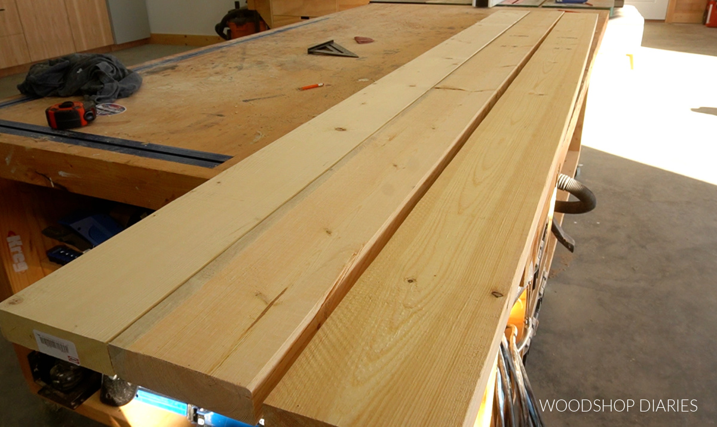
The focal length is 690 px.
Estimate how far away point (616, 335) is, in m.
2.608
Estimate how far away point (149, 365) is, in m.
1.031
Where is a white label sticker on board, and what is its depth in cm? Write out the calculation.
Position in the image: (57, 347)
Endpoints: (32, 331), (79, 358)
Apparent size = sqrt((79 - 32)**2 + (358 - 331)**2) = 54 px
Actual size ~ 8.4 cm
Depth = focal length * actual size / apparent size = 690 * 8.4 / 54 = 107.3 cm
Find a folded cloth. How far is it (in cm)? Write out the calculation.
Position in the image: (82, 78)
Endpoints: (17, 85), (140, 78)
Apparent size = sqrt((140 - 17)**2 + (85 - 78)**2) = 123 px
Actual size ~ 35.2 cm
Depth = focal length * actual size / apparent size = 690 * 35.2 / 123 = 197.5 cm
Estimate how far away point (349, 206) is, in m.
1.289
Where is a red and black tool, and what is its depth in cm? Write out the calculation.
Position in the image: (70, 114)
Endpoints: (47, 117), (96, 111)
Apparent size = sqrt((96 - 47)**2 + (117 - 111)**2) = 49 px
Actual size ~ 12.3 cm
Depth = focal length * actual size / apparent size = 690 * 12.3 / 49 = 173.2 cm
